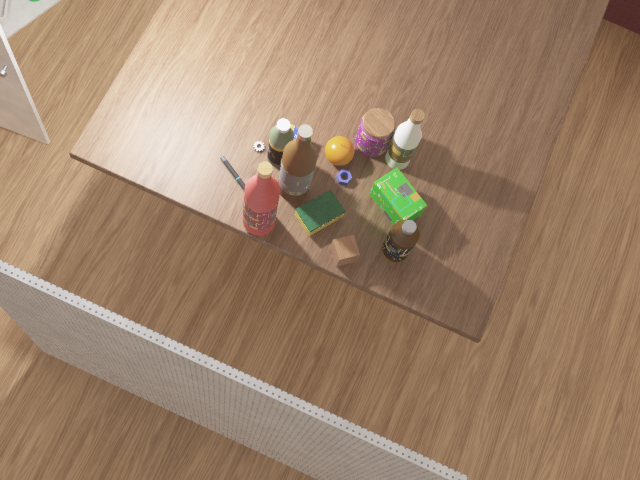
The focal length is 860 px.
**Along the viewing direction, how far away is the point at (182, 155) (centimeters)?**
204

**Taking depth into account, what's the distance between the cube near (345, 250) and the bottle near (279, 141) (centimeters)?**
29

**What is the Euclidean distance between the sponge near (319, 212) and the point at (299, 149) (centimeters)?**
23

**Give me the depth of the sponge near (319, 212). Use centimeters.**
200

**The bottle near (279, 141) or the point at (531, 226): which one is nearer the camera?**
bottle near (279, 141)

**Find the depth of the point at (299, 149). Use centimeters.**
181

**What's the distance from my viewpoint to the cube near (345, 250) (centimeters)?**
196

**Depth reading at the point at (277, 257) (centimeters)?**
273

